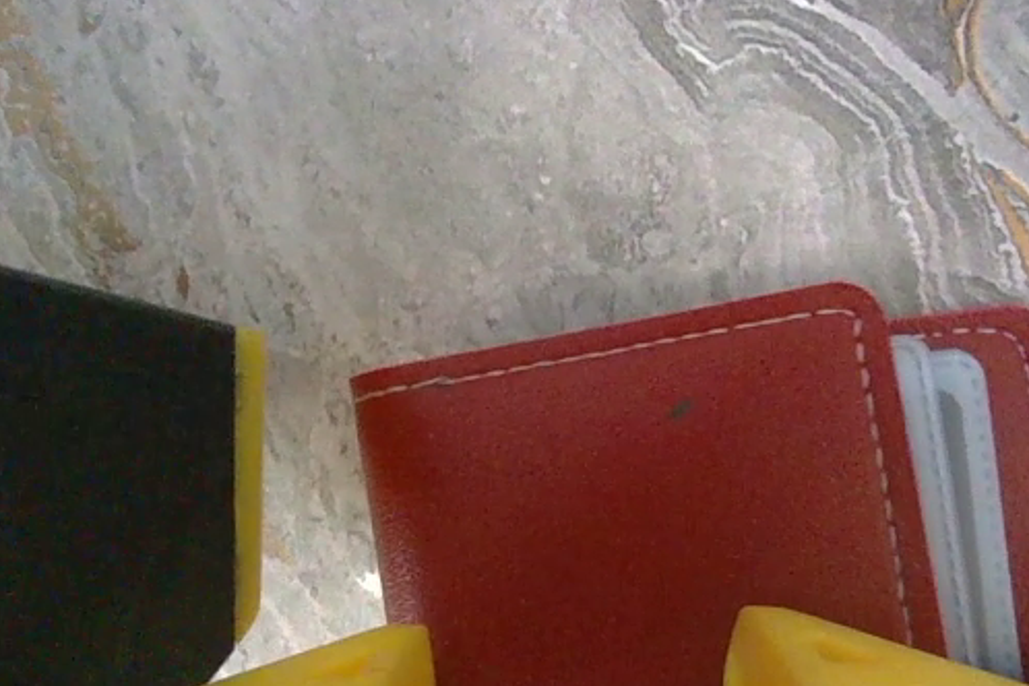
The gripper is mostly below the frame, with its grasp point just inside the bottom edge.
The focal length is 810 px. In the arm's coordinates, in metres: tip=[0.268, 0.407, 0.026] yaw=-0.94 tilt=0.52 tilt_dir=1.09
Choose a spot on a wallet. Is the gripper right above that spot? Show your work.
Wallet: at (616, 538)
Spot straight below the gripper: (587, 656)
Gap right in the picture ≈ 0.004 m
Gap up in the picture ≈ 0.013 m
Picture right, in the arm's axes = (cos(yaw), sin(yaw)) = (cos(-0.94), sin(-0.94)) = (0.590, -0.808)
Picture up, in the arm's axes = (-sin(yaw), cos(yaw)) = (0.808, 0.590)
Move = gap right × picture right + gap up × picture up = 0.004 × (0.590, -0.808) + 0.013 × (0.808, 0.590) = (0.013, 0.004) m
New position = tip + move = (0.268, 0.407) + (0.013, 0.004) = (0.281, 0.411) m
Length of the move = √(0.013² + 0.004²) = 0.014 m
Lined up (within 0.02 m)? 0.014 < 0.02, so yes
